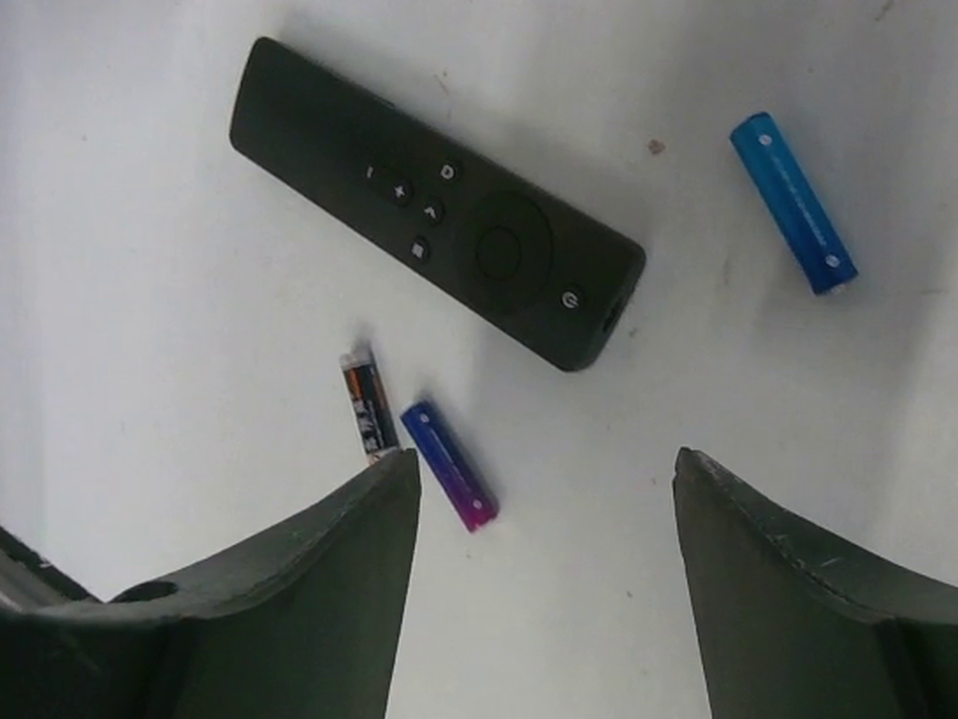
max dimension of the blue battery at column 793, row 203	4.2 cm
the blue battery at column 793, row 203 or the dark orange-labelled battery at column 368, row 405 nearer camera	the blue battery
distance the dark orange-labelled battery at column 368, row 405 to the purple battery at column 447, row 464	3.5 cm
